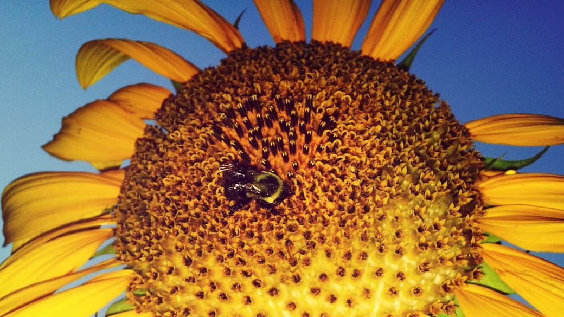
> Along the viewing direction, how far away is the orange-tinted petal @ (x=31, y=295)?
20.1cm.
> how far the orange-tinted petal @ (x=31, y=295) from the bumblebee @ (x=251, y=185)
7.2cm.
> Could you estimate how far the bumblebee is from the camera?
17.4cm.
